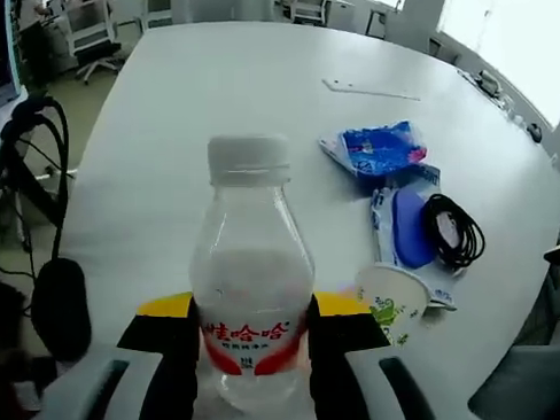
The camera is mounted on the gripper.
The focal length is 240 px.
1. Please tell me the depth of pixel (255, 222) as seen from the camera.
8.3 cm
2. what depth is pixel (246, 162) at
8.0 cm
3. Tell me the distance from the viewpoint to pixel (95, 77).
169.9 cm
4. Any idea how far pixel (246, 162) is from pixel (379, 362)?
8.0 cm
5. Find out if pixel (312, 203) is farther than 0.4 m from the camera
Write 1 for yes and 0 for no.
0
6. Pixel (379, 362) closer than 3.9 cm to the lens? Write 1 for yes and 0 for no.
0
